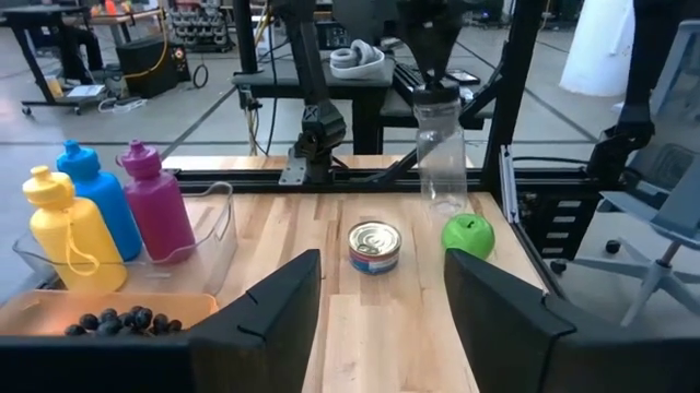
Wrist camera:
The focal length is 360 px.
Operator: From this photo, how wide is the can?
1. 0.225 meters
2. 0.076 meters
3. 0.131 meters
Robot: 2
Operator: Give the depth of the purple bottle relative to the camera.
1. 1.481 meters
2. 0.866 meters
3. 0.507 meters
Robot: 3
